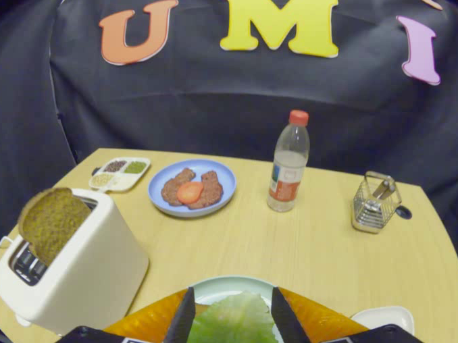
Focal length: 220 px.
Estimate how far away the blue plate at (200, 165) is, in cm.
53.9
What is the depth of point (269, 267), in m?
0.352
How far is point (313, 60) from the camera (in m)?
0.495
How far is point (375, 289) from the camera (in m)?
0.295
